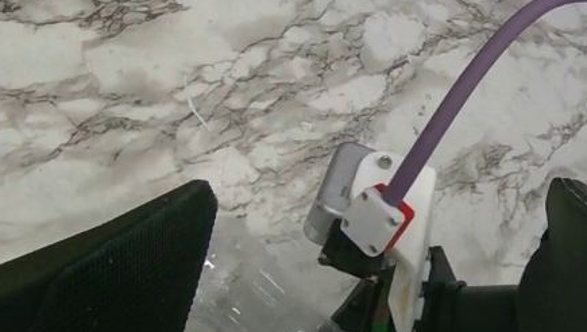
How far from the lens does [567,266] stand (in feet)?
0.419

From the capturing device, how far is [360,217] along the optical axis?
0.210m

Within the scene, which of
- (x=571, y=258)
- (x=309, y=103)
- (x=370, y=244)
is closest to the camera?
(x=571, y=258)

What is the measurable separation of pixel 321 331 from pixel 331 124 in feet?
0.499

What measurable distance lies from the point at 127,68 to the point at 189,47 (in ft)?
0.142

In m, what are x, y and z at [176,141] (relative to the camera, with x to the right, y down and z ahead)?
(-0.072, -0.017, 0.394)

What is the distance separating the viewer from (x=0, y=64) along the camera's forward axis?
36.3 cm

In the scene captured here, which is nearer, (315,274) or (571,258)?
(571,258)

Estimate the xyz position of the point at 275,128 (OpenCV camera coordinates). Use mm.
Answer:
(-11, -27, 426)

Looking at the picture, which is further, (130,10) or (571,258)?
(130,10)

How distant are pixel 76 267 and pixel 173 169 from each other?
0.296 m

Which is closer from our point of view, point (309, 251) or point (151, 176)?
point (151, 176)

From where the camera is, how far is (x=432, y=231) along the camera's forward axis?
1.524ft

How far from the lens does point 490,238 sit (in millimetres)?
486

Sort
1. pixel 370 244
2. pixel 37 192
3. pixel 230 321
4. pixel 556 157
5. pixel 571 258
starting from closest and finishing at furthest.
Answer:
pixel 571 258 < pixel 370 244 < pixel 37 192 < pixel 230 321 < pixel 556 157

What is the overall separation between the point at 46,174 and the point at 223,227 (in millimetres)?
105

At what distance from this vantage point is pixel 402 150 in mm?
467

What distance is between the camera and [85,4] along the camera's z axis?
1.276ft

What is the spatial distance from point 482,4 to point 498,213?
20.9 centimetres

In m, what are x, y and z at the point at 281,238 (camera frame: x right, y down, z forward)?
(-0.006, 0.048, 0.409)

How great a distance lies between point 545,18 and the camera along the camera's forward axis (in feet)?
1.930

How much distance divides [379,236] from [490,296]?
0.275 feet

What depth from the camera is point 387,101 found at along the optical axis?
47.2cm
